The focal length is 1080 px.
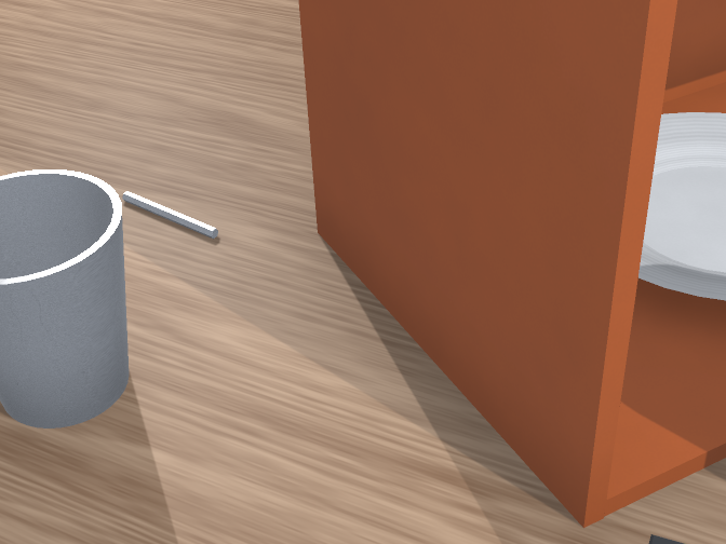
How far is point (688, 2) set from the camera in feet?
1.74

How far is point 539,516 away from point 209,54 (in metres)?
0.39

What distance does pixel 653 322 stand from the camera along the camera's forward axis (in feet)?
1.38

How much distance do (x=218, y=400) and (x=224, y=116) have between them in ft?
0.73

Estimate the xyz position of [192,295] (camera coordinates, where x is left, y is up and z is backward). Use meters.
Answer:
(0.073, -0.010, -0.461)

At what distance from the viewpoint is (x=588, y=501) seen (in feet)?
1.14

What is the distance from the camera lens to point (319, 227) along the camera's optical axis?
490mm

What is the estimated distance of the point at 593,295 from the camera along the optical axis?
0.997ft

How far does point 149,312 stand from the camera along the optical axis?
17.81 inches

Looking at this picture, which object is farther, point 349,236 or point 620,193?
point 349,236

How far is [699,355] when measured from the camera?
0.41 metres

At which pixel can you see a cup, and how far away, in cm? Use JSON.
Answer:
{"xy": [44, 316], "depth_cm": 36.0}

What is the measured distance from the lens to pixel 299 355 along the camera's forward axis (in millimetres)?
427

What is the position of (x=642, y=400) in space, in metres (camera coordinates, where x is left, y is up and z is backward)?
(-0.100, -0.046, -0.388)

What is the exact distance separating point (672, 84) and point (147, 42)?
31.4 cm

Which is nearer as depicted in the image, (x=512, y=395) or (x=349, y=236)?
(x=512, y=395)

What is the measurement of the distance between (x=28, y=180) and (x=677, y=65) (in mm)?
328
